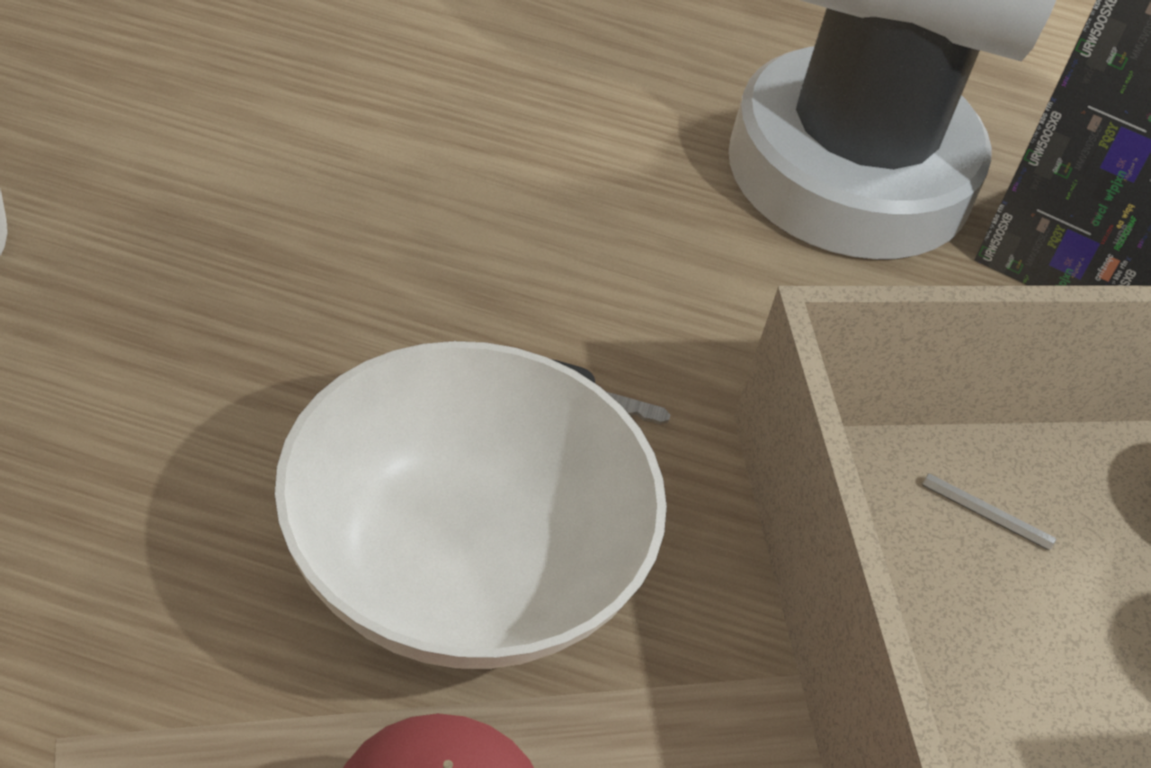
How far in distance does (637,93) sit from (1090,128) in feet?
0.709

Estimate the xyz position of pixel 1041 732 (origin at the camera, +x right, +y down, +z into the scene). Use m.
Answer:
(0.161, 0.121, 0.531)

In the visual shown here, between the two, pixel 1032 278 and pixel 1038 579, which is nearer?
pixel 1038 579

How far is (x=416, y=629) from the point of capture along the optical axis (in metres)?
0.519

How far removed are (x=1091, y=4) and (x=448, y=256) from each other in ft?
1.376

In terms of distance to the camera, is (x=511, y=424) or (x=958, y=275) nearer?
(x=511, y=424)

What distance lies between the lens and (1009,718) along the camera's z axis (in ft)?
1.748

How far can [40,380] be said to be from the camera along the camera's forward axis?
0.574 metres

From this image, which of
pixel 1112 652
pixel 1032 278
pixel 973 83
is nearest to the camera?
pixel 1112 652

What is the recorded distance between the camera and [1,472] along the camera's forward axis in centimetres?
54.5

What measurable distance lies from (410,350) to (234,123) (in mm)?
191

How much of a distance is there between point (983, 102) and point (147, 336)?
0.428 metres

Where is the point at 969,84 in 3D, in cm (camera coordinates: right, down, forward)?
(20.0, -15.2, 77.8)

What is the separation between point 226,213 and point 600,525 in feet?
0.723

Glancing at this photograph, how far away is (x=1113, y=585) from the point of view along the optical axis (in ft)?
1.893

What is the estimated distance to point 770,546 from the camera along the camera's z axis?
1.857ft

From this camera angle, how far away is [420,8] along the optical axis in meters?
0.756

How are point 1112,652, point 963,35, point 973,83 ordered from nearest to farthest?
point 1112,652
point 963,35
point 973,83

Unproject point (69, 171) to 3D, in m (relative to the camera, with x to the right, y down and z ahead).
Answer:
(-0.214, -0.090, 0.648)

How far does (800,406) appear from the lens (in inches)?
20.91

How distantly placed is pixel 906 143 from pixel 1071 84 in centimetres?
7.4

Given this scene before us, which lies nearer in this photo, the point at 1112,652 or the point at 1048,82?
the point at 1112,652

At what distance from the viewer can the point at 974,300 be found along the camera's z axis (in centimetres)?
56.3
